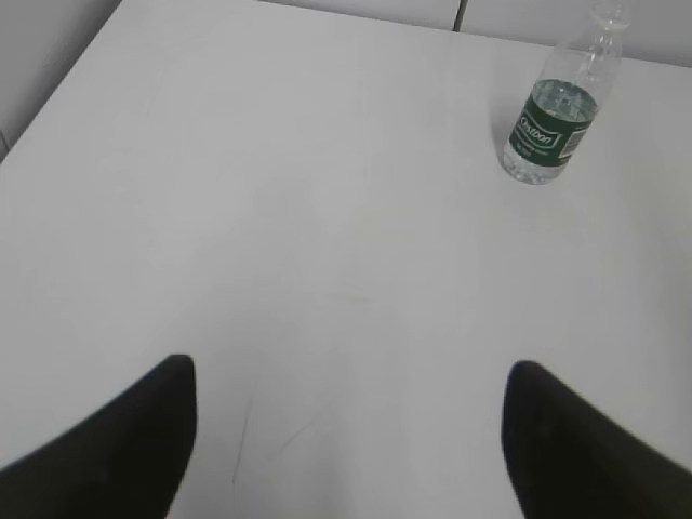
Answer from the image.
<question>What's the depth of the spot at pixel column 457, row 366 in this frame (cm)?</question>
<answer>37.2 centimetres</answer>
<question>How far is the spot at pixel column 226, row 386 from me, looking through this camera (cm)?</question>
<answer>34.6 centimetres</answer>
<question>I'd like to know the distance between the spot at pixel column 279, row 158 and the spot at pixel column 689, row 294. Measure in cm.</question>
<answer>36.5 centimetres</answer>
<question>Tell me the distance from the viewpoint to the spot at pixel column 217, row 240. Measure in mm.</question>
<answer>423 millimetres</answer>
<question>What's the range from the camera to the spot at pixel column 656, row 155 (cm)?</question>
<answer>55.4 centimetres</answer>
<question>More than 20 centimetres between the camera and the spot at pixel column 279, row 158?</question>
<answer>yes</answer>
